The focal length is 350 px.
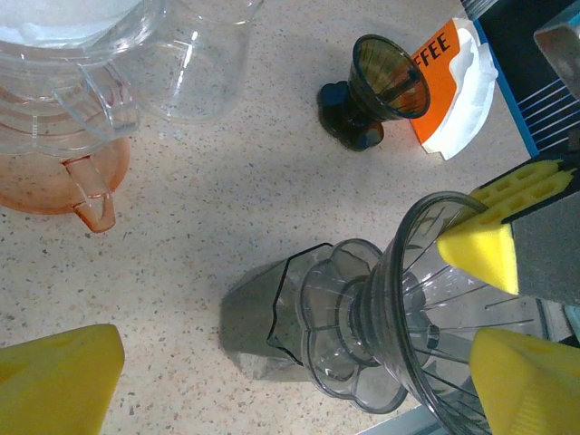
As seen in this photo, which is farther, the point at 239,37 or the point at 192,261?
the point at 239,37

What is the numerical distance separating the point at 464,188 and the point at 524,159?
0.23 metres

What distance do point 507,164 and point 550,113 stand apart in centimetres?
19.0

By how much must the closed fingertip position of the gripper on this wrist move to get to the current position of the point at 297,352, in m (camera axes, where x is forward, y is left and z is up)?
(0.100, -0.003, -0.040)

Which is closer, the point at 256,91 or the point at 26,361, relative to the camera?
the point at 26,361

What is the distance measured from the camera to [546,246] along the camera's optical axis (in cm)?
14.7

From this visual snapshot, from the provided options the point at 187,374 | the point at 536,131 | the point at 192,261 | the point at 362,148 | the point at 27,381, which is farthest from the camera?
the point at 536,131

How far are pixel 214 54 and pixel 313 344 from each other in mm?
317

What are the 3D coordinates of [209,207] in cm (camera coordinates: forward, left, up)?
(30.9, 7.0, 0.8)

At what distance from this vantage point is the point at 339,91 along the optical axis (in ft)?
1.40

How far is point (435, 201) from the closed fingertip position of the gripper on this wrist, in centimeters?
9.7

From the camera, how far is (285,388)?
0.932 feet

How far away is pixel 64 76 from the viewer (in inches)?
5.65

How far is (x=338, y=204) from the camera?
382 millimetres

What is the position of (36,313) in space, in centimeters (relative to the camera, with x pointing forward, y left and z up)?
(22.5, 16.4, -6.2)

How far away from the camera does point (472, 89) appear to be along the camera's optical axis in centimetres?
44.4

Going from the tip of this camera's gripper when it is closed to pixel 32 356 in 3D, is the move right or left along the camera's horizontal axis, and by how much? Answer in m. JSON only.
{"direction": "left", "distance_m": 0.055}

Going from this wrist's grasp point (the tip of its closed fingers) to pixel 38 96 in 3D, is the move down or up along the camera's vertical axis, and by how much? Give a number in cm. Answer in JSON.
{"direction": "up", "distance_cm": 9.3}

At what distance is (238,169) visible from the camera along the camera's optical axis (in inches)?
13.29

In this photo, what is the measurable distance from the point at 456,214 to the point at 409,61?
11.61 inches

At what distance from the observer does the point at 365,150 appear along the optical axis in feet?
1.43

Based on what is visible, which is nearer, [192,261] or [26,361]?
[26,361]

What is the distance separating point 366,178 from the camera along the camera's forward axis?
41.8 centimetres

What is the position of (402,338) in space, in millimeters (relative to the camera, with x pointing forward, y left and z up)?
(122, -39, -42)

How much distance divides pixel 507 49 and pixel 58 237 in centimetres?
88.3

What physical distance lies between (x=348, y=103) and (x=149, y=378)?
329 millimetres

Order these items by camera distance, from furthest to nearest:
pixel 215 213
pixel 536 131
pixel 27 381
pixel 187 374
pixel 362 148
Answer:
pixel 536 131 → pixel 362 148 → pixel 215 213 → pixel 187 374 → pixel 27 381
